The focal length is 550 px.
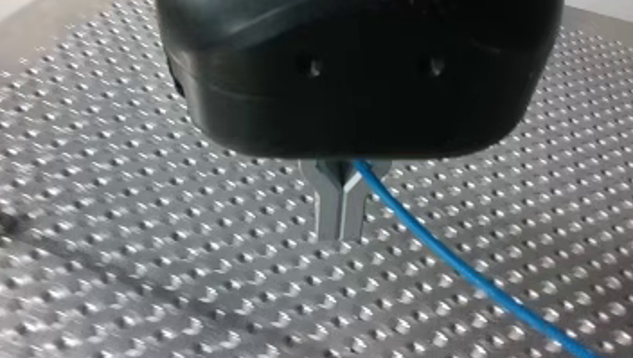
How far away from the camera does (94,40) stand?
0.438m

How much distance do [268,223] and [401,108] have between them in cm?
24.6

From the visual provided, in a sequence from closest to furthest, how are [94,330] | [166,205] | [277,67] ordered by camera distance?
[277,67] → [94,330] → [166,205]

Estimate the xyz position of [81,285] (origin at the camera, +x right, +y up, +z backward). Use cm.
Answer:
(-12.0, -5.4, -27.6)

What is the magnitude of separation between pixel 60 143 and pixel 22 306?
0.124m

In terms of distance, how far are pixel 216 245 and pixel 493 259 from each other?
17.0 centimetres

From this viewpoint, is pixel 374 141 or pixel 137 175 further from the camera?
pixel 137 175

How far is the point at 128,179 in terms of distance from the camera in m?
0.336

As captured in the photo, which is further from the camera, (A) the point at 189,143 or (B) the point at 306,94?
(A) the point at 189,143

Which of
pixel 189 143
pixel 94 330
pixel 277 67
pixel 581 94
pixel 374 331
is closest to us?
pixel 277 67

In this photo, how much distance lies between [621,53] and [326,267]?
44.3cm

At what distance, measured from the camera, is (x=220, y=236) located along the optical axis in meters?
0.313

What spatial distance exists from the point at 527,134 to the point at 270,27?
16.00 inches

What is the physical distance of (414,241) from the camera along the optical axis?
1.108ft

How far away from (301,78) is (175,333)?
0.214 metres

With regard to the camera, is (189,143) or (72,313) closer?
(72,313)

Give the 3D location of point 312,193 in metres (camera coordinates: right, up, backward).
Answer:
(-0.003, -0.009, -0.352)

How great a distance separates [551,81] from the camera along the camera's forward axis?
0.509 m

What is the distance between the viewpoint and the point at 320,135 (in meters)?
0.091

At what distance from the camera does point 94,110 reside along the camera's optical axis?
378mm

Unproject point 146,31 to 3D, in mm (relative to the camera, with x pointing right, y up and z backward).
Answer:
(-144, 125, -462)

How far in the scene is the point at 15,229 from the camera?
29.2 centimetres

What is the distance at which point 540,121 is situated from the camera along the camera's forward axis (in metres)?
0.458
